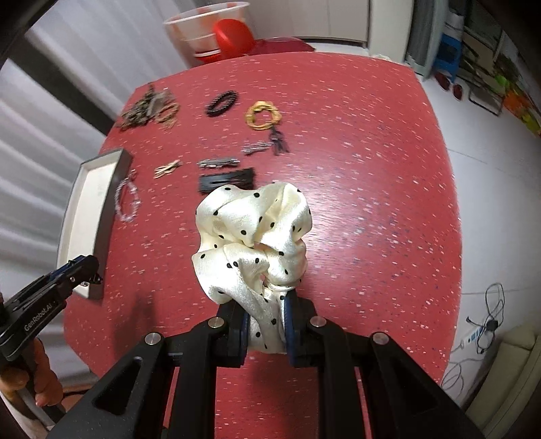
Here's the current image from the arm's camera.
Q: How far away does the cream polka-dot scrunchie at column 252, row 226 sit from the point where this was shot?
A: ~9.0 cm
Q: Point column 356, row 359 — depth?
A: ~6.1 cm
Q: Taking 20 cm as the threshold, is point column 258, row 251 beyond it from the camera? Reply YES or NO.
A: NO
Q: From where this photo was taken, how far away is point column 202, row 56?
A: ~83.7 cm
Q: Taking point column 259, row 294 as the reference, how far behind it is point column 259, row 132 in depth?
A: ~19.1 cm
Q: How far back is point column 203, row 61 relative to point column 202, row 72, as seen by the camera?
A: ~51.5 cm
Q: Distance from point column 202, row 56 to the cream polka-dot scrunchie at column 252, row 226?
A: ~129.0 cm
